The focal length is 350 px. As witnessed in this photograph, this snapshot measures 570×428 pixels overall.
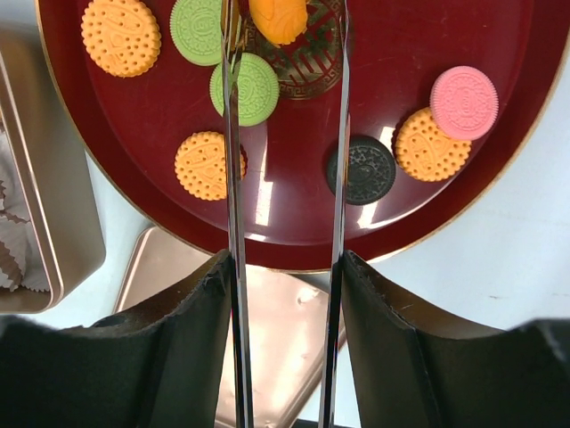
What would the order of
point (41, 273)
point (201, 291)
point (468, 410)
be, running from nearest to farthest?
1. point (468, 410)
2. point (201, 291)
3. point (41, 273)

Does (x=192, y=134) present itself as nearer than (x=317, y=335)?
Yes

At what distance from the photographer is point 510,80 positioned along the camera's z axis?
0.215 metres

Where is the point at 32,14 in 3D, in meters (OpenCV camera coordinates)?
(-0.165, -0.129, 0.222)

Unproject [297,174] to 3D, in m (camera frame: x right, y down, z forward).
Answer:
(0.006, -0.029, 0.245)

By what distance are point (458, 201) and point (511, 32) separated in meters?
0.105

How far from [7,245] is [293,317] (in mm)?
220

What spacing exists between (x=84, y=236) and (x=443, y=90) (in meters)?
0.263

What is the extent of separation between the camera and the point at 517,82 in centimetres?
21.4

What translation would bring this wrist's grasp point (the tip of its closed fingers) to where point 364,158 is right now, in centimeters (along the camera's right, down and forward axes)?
(5.0, -5.5, 7.6)

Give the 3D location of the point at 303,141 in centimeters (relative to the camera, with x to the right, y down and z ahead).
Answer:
(1.0, -5.1, 23.7)

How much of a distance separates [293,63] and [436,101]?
0.298 feet

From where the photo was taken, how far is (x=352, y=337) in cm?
11.7

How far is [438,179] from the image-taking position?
9.03 inches

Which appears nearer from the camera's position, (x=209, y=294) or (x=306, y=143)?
(x=209, y=294)

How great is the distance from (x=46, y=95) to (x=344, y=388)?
12.70 inches

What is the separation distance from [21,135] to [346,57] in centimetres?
19.6

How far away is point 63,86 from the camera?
0.213 m

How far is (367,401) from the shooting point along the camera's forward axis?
0.095 meters

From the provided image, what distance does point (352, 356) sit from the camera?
0.386 ft

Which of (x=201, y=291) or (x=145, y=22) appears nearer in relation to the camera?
(x=201, y=291)

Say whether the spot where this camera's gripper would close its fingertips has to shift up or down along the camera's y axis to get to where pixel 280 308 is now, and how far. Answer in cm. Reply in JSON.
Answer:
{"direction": "down", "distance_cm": 5.9}

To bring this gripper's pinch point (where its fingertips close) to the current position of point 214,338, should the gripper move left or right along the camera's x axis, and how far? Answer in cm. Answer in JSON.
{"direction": "left", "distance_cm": 2.2}

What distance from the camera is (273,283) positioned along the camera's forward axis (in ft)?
0.918

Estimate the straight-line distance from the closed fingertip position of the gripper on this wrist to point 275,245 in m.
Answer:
0.112

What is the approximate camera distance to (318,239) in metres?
0.259

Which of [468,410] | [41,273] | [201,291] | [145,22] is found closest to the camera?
[468,410]
